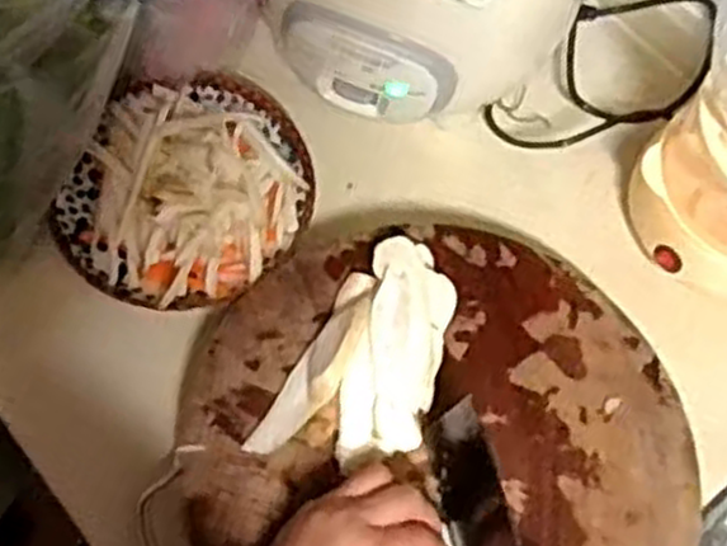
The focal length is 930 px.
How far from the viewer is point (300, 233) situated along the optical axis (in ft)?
2.193

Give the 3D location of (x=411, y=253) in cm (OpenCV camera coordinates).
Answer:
(3.1, -1.3, 62.6)

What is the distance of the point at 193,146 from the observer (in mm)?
636

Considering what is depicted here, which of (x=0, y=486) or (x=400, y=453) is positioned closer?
(x=400, y=453)

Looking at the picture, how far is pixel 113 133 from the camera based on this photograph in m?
0.678

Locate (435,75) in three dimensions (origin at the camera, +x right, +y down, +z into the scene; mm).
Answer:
(46, -131, 636)

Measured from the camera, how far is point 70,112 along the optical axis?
1.853 feet

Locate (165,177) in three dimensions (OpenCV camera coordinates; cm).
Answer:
(-13.8, -6.7, 63.5)

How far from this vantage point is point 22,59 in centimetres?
54.5

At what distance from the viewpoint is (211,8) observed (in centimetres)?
68.1

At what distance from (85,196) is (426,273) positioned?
0.871 ft

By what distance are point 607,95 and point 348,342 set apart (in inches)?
12.68

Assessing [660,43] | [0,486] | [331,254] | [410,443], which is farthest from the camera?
[0,486]

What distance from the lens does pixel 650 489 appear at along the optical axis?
599mm

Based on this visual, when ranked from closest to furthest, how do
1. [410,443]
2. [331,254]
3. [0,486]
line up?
[410,443], [331,254], [0,486]

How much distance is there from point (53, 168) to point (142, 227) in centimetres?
7.7

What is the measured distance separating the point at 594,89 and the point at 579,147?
52 millimetres

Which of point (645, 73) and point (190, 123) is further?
point (645, 73)

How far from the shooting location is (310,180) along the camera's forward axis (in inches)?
26.96

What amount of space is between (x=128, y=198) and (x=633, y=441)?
1.225ft

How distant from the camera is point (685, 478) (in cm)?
60.6

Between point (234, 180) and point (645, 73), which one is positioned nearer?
point (234, 180)

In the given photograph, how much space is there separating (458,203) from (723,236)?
18.6 centimetres
